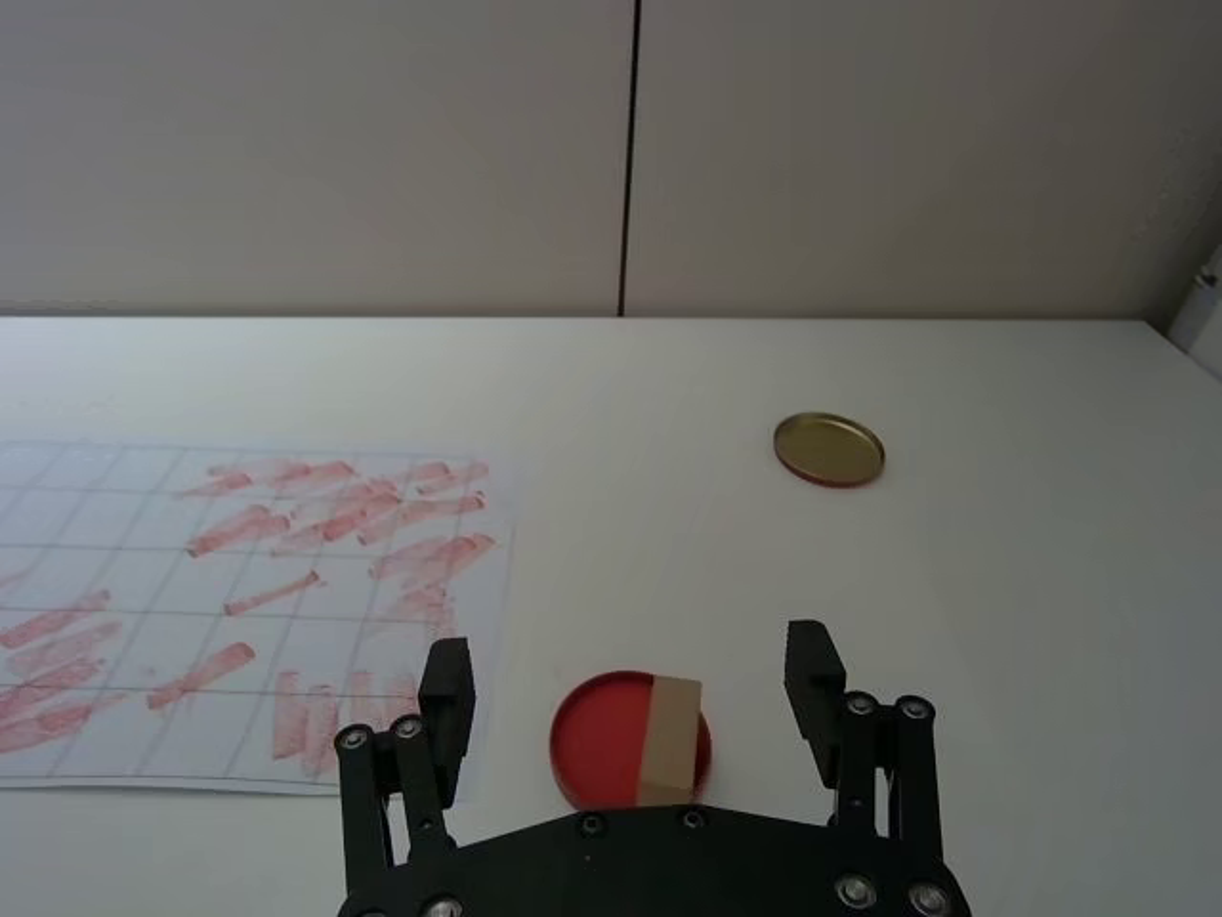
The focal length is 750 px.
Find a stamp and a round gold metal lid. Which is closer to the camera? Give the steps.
Stamp: at (667, 740), depth ≈ 25.4 cm
Round gold metal lid: at (829, 449), depth ≈ 44.8 cm
Depths: 25.4 < 44.8
Answer: stamp
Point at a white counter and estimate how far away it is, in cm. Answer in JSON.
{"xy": [991, 614], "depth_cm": 36.2}
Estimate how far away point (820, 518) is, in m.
0.408
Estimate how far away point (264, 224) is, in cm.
50.1
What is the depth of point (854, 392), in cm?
49.9
